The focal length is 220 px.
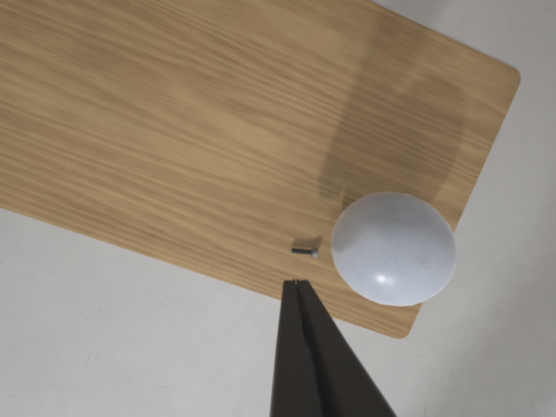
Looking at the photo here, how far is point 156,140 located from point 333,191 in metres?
0.131

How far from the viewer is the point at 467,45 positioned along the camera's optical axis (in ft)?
0.527

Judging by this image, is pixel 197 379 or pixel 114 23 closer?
pixel 114 23

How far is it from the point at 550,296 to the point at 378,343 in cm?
14.8

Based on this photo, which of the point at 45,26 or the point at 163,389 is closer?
the point at 45,26

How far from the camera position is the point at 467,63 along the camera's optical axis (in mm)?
161

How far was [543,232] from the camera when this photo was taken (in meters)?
0.178

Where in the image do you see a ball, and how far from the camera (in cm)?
(394, 249), 10.5 cm

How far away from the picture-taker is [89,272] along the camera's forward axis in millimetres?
163

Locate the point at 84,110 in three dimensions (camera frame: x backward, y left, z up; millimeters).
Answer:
(-151, 131, 66)

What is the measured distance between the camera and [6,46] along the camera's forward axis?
0.145 metres

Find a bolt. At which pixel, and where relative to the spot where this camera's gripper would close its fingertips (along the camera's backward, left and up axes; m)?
(306, 252), offset (-0.034, -0.011, 0.017)

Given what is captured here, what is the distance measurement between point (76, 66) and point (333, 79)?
0.172 metres

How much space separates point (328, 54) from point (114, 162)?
16.6 cm

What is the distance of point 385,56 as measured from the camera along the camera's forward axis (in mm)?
157

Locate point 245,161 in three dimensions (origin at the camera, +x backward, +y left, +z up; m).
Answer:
(-0.160, 0.023, 0.033)

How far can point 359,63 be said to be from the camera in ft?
0.514

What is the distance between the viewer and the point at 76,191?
0.156 metres
